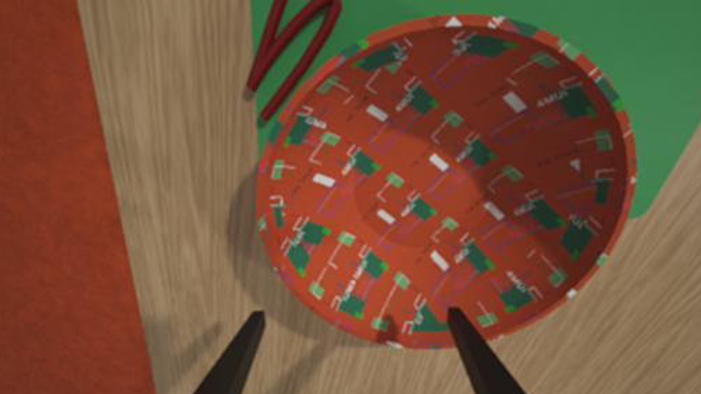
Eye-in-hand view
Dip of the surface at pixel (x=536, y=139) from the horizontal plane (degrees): 40 degrees
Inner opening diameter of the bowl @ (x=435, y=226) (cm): 18.8 centimeters
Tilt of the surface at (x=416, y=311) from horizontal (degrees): 49 degrees
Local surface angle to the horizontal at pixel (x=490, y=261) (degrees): 39 degrees
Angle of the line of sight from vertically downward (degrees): 26 degrees
